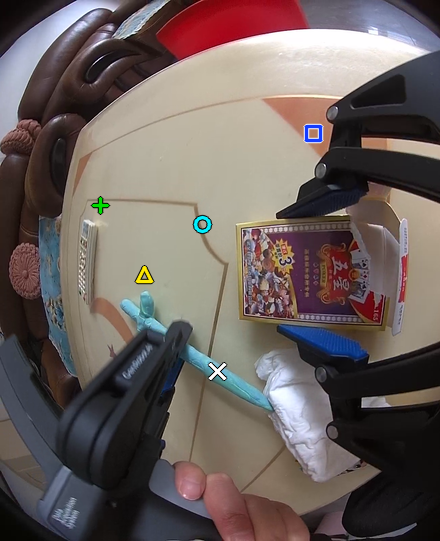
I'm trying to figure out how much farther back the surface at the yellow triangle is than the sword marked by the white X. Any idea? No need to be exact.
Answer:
About 0.07 metres
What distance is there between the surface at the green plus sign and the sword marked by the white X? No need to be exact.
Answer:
About 0.29 metres
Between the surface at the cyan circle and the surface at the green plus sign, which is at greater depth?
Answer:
The surface at the green plus sign
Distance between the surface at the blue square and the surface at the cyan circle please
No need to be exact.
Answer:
About 0.11 metres
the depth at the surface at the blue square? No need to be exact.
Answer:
About 0.11 metres
